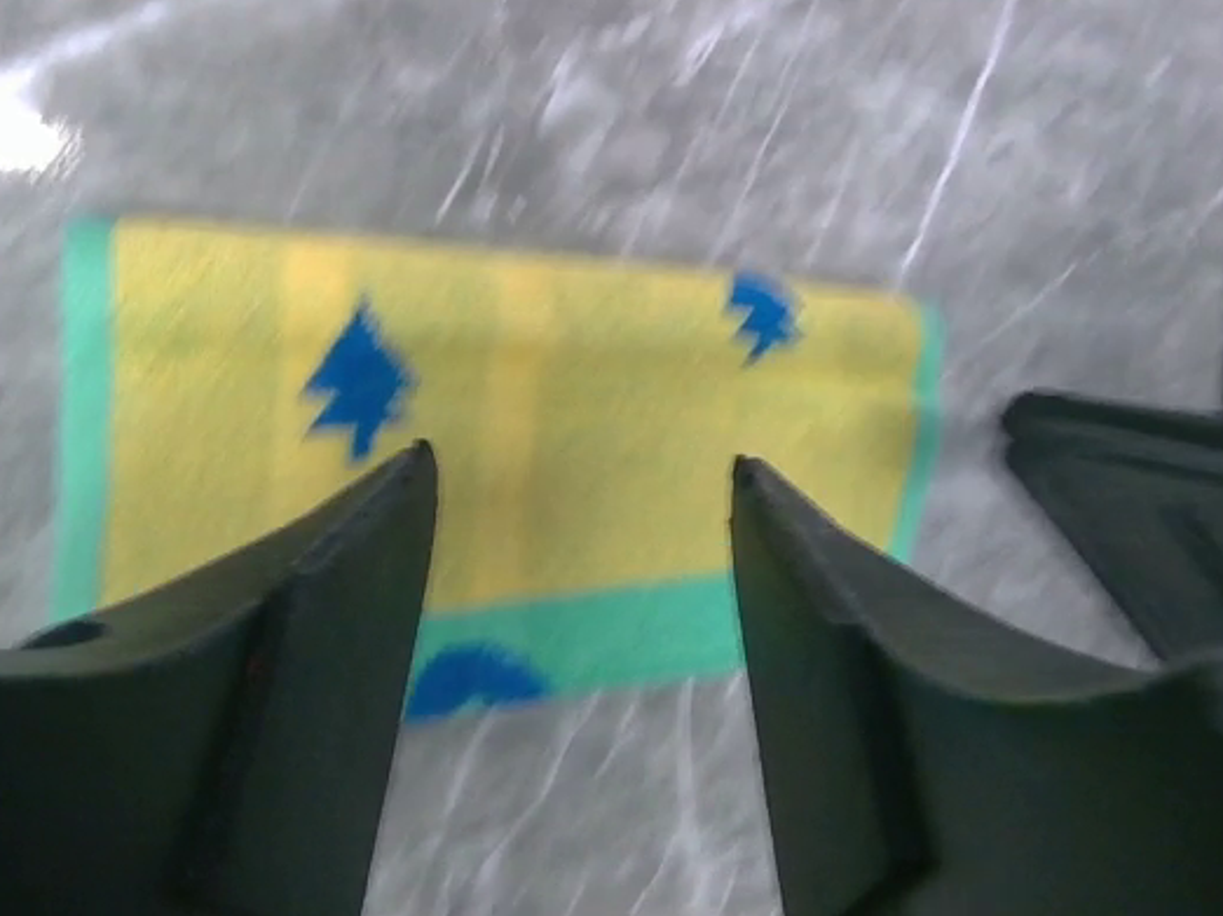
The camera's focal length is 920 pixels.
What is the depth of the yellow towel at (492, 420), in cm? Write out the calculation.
True size ≈ 12.3 cm
Edges: (469, 698), (507, 254)
Size in the image = √((507 - 469)² + (698 - 254)²) = 446 px
Depth = focal length × true size / size in the image = 920 × 12.3 / 446 = 25.4 cm
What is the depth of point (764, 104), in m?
0.293
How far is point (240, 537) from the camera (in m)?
0.221
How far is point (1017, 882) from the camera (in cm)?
5.2
